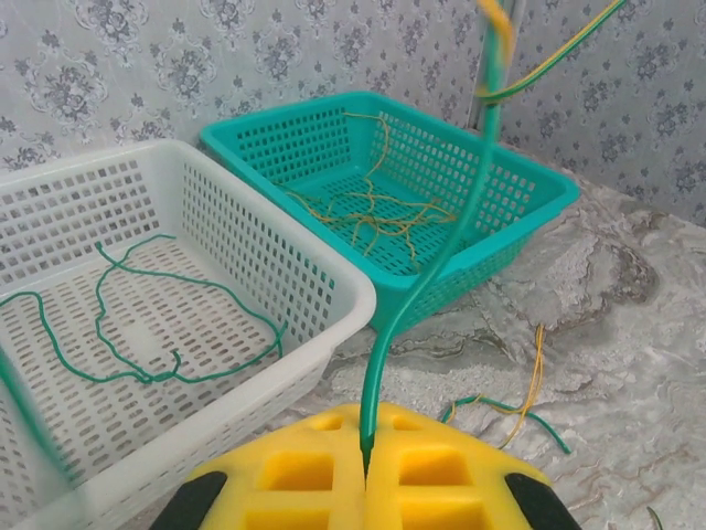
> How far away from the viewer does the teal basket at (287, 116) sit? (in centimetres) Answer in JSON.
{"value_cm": 55.3}
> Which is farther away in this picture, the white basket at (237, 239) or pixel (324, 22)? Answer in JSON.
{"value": "pixel (324, 22)"}
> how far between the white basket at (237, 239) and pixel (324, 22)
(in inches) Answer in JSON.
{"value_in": 12.5}
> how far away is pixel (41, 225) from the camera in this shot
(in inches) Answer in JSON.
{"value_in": 16.5}
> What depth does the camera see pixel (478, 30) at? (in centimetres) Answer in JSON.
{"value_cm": 72.7}
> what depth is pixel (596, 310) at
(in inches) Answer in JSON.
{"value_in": 17.4}
